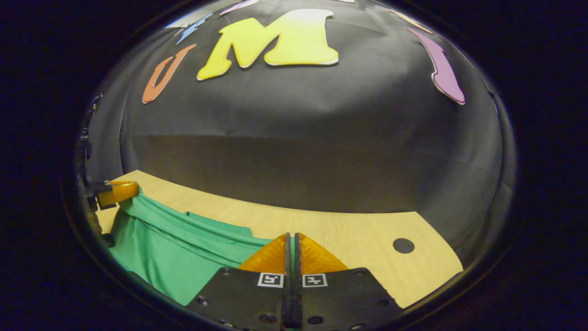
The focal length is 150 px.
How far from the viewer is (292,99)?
23.2cm

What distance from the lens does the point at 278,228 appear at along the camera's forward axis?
26.5 centimetres

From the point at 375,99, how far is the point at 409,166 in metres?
0.170

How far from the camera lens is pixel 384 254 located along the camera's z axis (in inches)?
7.24

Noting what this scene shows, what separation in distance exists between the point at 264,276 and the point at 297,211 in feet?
0.891

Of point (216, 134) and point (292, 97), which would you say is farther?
point (216, 134)

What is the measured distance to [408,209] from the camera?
0.976ft

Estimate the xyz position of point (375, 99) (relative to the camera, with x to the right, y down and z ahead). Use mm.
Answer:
(141, -139, 204)

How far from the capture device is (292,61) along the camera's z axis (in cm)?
21.1

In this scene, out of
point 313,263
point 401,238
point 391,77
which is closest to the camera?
point 313,263

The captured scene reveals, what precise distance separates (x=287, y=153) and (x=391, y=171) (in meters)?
0.216

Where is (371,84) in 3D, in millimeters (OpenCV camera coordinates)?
(138, -173, 195)

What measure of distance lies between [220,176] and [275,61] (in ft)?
1.035

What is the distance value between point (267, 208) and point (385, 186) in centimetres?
27.3

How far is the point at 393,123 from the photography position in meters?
0.214

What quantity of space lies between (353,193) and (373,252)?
5.76 inches

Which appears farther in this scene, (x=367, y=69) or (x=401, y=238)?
(x=401, y=238)

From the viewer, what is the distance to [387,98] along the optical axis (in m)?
0.197

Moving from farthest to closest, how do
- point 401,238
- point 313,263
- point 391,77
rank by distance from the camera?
point 401,238, point 391,77, point 313,263

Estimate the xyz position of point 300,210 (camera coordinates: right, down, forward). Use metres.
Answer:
(0.012, 0.108, 0.330)

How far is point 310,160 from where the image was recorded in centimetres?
27.1

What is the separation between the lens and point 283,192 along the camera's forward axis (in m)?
0.314

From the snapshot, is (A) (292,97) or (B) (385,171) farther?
(B) (385,171)
